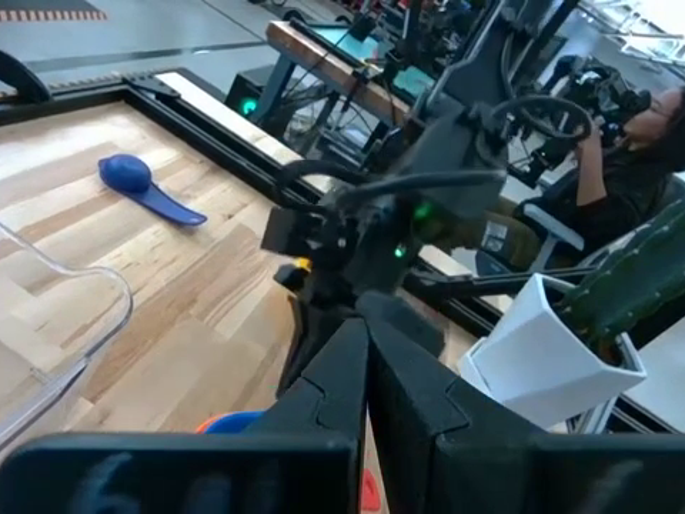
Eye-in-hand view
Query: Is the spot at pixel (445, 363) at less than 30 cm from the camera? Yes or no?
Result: no
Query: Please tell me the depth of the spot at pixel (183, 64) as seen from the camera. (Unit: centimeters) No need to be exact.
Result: approx. 315 cm
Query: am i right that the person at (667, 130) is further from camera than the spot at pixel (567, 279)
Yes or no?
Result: yes
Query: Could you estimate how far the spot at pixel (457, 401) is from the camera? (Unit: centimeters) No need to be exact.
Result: approx. 7 cm
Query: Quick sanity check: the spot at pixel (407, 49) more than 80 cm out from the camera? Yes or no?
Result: yes
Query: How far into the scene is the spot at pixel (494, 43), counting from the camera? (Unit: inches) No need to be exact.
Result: approx. 15 in
